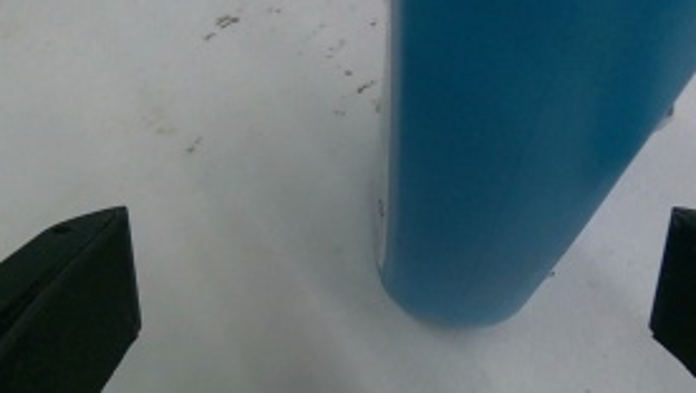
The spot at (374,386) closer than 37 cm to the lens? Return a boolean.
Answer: True
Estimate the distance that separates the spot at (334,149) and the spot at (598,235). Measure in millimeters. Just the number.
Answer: 90
